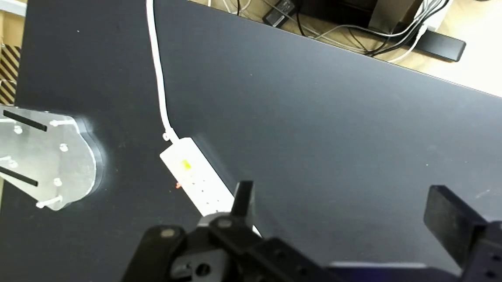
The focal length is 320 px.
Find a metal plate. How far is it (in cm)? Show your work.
Location: (47, 153)
Edges: (49, 113), (49, 207)
Apparent size = 207 − 113 = 94 px
Physical size ≈ 18.1 cm
Distance = focal length × physical size / apparent size = 320 × 18.1 / 94 = 61.6 cm
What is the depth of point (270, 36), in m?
0.51
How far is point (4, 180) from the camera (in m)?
0.65
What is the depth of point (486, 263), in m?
0.09
